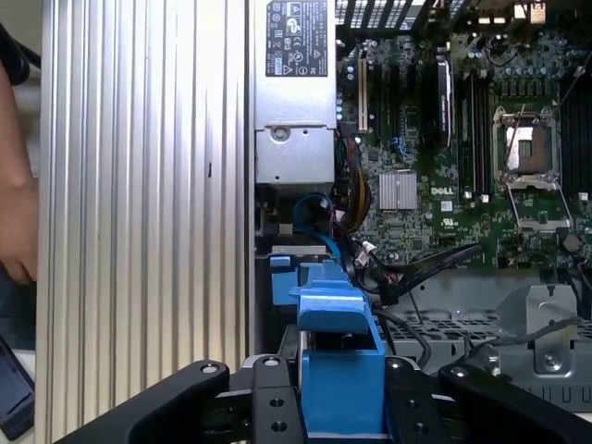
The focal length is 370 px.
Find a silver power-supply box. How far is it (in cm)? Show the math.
Pixel: (294, 31)
Edges: (254, 97), (335, 97)
Apparent size = 335 - 254 = 81 px
Physical size: about 6.4 cm
Distance = focal length * physical size / apparent size = 370 * 6.4 / 81 = 29.2 cm
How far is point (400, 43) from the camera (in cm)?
43.6
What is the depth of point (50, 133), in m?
0.46
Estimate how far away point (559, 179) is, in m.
0.43
